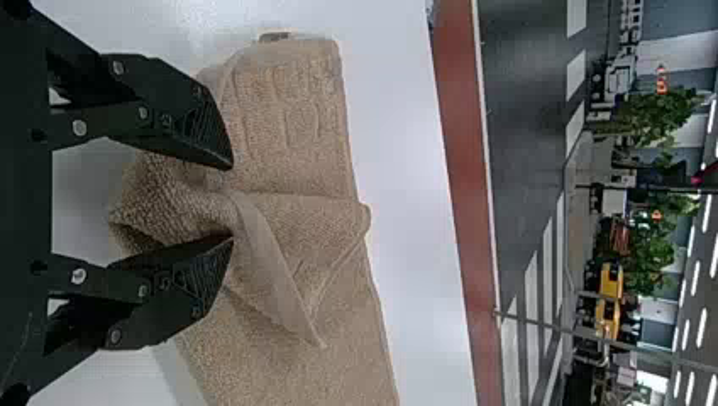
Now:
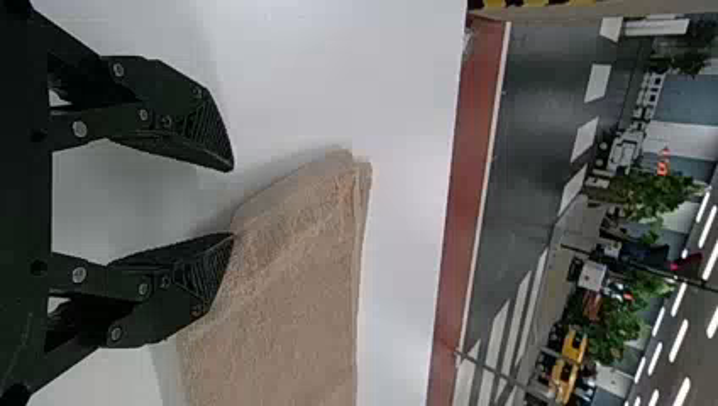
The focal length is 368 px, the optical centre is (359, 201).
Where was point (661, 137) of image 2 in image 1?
[653, 56]
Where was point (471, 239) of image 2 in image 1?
[484, 198]
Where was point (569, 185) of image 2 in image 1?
[571, 125]
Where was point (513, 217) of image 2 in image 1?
[522, 167]
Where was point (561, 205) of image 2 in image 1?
[567, 147]
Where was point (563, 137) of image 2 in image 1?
[553, 79]
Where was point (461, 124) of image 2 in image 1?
[447, 84]
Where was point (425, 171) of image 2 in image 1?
[409, 94]
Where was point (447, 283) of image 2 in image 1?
[470, 246]
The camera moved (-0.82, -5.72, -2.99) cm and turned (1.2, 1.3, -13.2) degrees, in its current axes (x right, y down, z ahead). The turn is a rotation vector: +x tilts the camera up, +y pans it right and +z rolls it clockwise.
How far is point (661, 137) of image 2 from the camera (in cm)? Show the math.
Match in image 1: (653, 56)
Lens distortion: small
Without the rotation = (653, 56) rotated by (-1.2, -1.3, 13.2) degrees = (662, 135)
Disparity in y = 135 − 137 = -2 px, too small to triangulate
Depth ≈ 1252.8 cm
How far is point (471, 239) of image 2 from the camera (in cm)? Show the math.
Match in image 1: (484, 198)
Lens distortion: small
Without the rotation = (484, 198) rotated by (-1.2, -1.3, 13.2) degrees = (471, 233)
Disparity in y = 233 − 239 = -6 px, too small to triangulate
Depth ≈ 318.4 cm
